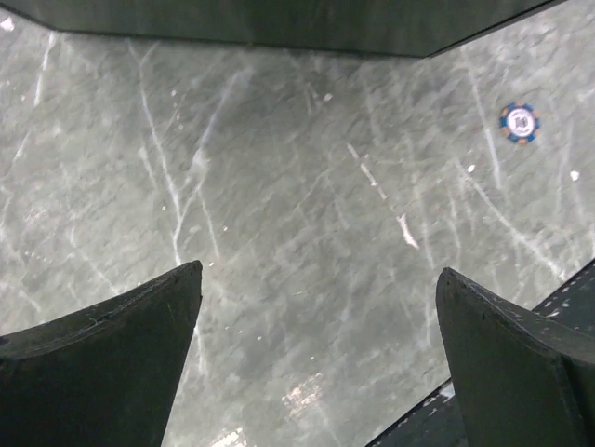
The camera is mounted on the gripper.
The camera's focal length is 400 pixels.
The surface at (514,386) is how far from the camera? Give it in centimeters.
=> 8.1cm.
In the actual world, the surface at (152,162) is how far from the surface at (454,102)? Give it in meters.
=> 0.267m.
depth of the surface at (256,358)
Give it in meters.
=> 0.314m.
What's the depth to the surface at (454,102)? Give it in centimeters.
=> 35.7cm.
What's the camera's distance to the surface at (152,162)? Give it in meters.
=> 0.330m.
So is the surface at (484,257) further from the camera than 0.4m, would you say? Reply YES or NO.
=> NO.
